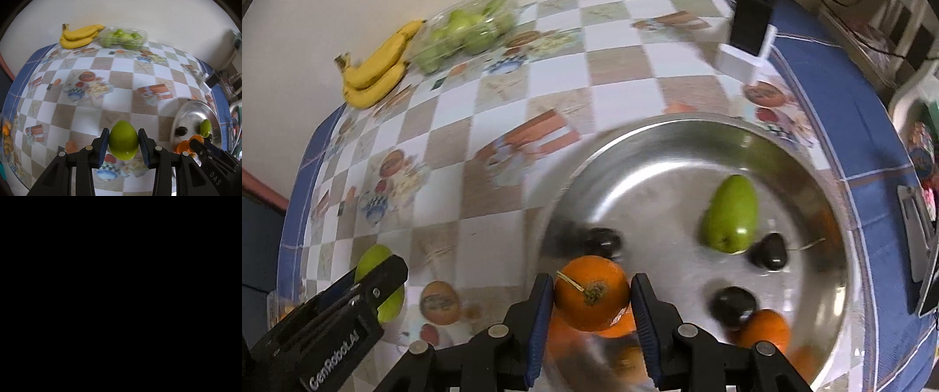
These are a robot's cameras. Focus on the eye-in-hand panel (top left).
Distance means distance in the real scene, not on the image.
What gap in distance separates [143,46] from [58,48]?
433 mm

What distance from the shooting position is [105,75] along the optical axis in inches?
9.92

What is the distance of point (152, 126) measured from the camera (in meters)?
0.202

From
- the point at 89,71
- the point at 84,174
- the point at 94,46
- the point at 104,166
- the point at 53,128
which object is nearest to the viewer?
the point at 84,174

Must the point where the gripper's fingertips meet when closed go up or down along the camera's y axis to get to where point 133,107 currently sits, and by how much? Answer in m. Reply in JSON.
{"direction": "up", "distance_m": 0.032}

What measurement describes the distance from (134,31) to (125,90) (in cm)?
31.6

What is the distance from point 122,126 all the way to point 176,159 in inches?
2.82

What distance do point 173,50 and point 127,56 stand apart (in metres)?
0.260

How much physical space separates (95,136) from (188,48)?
1.916ft

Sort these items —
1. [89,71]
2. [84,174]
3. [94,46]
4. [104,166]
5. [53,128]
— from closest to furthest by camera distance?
[84,174]
[104,166]
[53,128]
[89,71]
[94,46]

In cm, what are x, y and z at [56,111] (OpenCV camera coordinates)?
(-17.6, 1.3, 20.2)

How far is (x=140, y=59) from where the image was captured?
0.949ft

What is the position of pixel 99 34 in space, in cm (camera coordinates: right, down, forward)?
(-8.8, -28.0, 27.3)

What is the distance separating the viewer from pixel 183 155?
0.199 feet

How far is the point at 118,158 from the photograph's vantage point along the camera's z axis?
0.103 metres

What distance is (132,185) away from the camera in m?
0.144

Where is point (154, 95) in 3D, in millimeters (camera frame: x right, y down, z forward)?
(83, -28, 234)

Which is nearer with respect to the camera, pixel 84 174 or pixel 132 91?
pixel 84 174

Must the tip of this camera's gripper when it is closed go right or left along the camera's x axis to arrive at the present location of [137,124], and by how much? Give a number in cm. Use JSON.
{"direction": "right", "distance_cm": 3.3}

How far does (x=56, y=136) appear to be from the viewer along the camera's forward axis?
0.176m

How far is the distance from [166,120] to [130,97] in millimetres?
108

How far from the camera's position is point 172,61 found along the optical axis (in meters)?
0.306

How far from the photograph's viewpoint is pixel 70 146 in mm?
171

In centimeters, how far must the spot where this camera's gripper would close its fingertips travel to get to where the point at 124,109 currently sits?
8.9

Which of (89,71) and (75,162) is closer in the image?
(75,162)

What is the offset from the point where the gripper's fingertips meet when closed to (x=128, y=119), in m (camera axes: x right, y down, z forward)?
(0.013, -0.005, 0.076)

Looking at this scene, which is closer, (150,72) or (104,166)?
(104,166)
